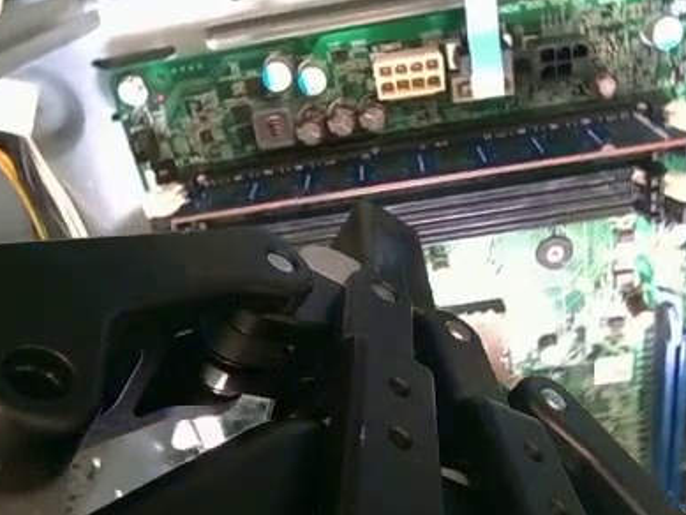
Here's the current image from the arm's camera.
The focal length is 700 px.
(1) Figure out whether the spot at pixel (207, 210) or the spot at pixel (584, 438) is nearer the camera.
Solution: the spot at pixel (584, 438)
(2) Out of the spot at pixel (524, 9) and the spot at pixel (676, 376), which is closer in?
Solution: the spot at pixel (524, 9)
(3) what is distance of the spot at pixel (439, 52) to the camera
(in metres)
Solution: 0.189 m
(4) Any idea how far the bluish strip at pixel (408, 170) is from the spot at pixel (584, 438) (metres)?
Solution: 0.094 m
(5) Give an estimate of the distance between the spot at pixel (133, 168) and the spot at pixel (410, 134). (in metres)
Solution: 0.089 m
